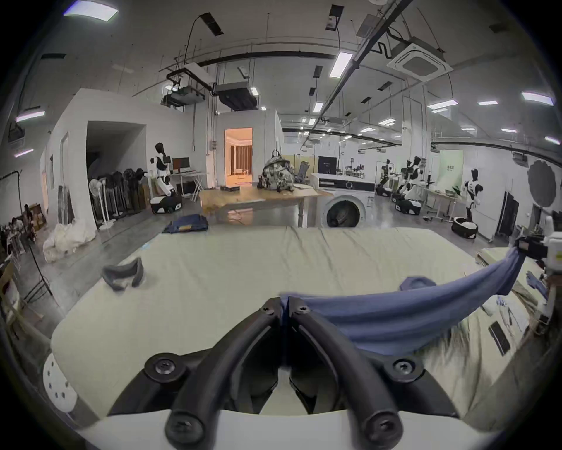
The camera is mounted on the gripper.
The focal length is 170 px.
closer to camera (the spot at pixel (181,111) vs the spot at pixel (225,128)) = the spot at pixel (181,111)
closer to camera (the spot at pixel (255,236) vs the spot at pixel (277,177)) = the spot at pixel (255,236)
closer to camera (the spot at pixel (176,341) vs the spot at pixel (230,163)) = the spot at pixel (176,341)
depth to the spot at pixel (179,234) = 2.7 feet
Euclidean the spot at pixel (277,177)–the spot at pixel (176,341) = 4.0 feet
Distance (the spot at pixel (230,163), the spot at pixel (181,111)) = 9.7 feet
